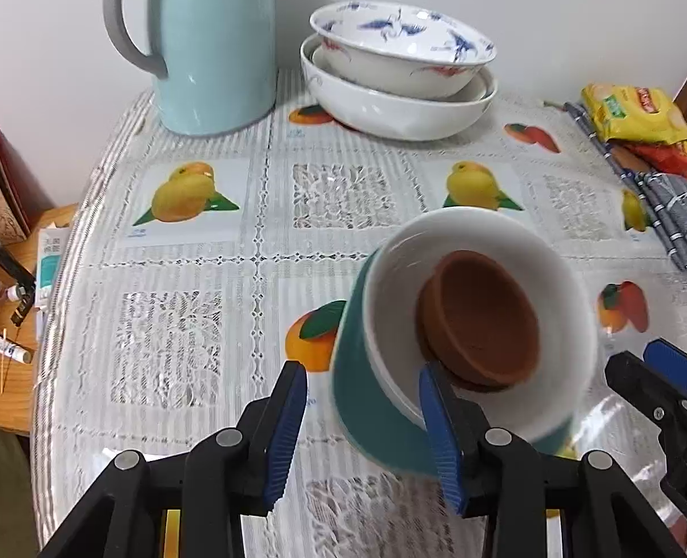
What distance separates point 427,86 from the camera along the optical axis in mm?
253

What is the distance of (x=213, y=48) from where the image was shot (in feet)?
0.762

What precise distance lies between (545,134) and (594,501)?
1.485 ft

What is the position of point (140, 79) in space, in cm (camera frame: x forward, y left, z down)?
(34.5, 26.6, -25.8)

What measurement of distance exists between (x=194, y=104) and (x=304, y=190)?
0.458ft

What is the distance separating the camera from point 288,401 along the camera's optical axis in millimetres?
97

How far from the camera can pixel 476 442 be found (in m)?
0.074

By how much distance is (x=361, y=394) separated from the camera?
15.3 centimetres

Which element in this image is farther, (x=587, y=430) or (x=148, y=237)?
(x=148, y=237)

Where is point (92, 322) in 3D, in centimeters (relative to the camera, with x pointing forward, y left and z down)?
(19.9, 17.6, 2.9)

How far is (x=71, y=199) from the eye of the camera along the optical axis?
1.540ft

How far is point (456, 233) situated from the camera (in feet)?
0.579

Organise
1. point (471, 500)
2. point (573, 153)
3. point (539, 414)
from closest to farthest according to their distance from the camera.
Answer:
1. point (471, 500)
2. point (539, 414)
3. point (573, 153)

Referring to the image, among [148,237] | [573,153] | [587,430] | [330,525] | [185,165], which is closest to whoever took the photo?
[330,525]

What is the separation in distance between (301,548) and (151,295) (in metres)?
0.183

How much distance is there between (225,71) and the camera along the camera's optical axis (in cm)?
25.7

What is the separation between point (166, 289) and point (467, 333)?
0.190m

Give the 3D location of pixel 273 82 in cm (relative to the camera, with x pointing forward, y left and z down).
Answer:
(32.0, 7.5, -20.4)

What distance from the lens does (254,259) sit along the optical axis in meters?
0.236

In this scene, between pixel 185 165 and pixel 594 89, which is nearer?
pixel 185 165

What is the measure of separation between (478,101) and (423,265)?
7.10 inches

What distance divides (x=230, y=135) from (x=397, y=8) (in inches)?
9.50
